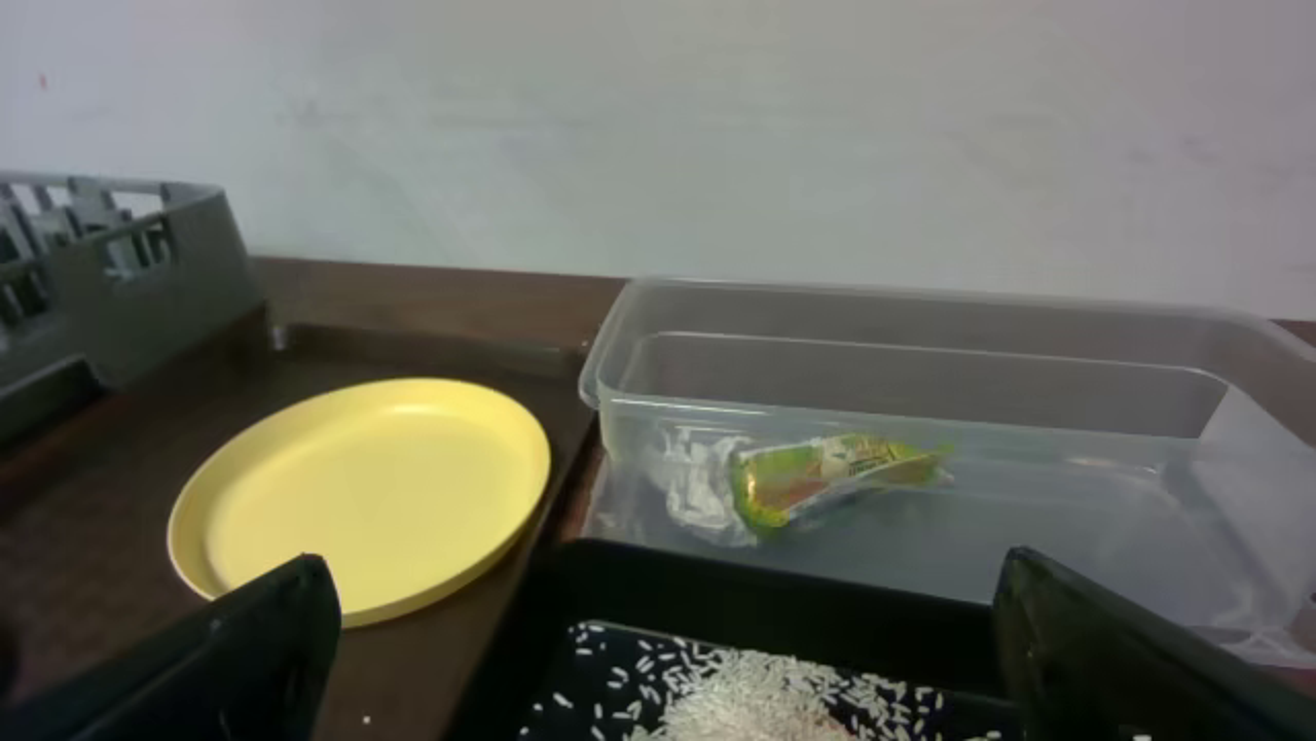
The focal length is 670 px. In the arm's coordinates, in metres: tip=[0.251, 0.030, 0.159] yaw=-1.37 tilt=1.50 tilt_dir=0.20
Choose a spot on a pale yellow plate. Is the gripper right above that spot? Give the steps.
Pale yellow plate: at (385, 480)
Going straight down, the gripper lands: below the image
Offset right in the image ≈ -0.150 m
Offset up in the image ≈ 0.225 m
Image right, in the arm's axes = (cos(yaw), sin(yaw)) = (cos(-1.37), sin(-1.37)) = (0.199, -0.980)
Image up, in the arm's axes = (-sin(yaw), cos(yaw)) = (0.980, 0.199)
Move = offset right · image right + offset up · image up = -0.150 · (0.199, -0.980) + 0.225 · (0.980, 0.199) = (0.191, 0.192) m
Target = tip + move = (0.251, 0.030) + (0.191, 0.192) = (0.442, 0.222) m
Length of the move = √(0.191² + 0.192²) = 0.271 m
Lined up (within 0.02 m)? 0.271 ≥ 0.02, so no
